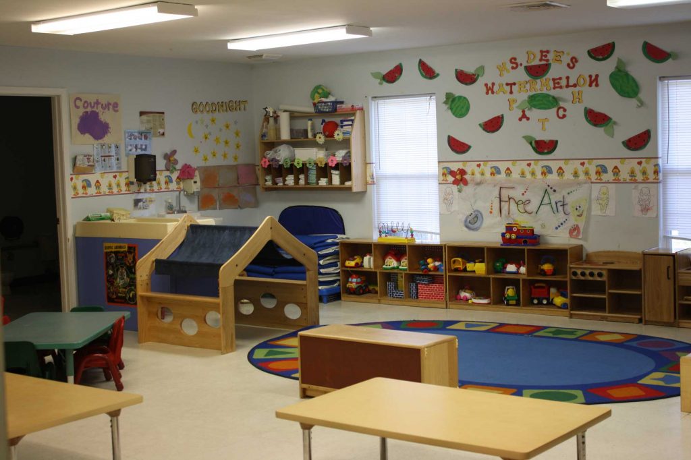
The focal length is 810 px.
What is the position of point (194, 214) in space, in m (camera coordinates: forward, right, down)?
(8.94, -1.67, -0.17)

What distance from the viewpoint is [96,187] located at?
8.49 m

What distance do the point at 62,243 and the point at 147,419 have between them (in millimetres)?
3617

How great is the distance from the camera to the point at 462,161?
9.03 m

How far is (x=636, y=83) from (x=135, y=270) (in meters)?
5.15

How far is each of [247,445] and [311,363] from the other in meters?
0.92

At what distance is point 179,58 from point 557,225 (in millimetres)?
4649

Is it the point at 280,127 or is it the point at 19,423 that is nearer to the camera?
the point at 19,423

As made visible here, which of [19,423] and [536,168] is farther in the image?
[536,168]

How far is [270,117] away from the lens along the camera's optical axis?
10.1 m

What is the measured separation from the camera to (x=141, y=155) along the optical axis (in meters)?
8.77

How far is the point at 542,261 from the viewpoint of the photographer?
8.48 m

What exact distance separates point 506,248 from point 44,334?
490 centimetres

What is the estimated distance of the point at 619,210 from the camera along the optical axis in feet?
26.6

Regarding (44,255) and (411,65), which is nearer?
(411,65)

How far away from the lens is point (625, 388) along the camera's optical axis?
5559mm

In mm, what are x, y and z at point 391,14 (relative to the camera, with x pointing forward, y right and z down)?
(6680, 376, -1782)

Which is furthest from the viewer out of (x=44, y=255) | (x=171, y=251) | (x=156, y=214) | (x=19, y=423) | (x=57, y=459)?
(x=44, y=255)

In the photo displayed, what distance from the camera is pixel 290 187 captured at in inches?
394

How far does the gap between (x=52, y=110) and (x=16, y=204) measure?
3.58m

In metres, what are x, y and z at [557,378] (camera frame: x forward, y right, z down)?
(5.81, 1.52, 1.07)

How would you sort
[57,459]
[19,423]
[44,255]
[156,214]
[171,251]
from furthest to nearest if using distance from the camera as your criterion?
[44,255] → [156,214] → [171,251] → [57,459] → [19,423]

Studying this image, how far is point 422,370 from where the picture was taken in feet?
15.9
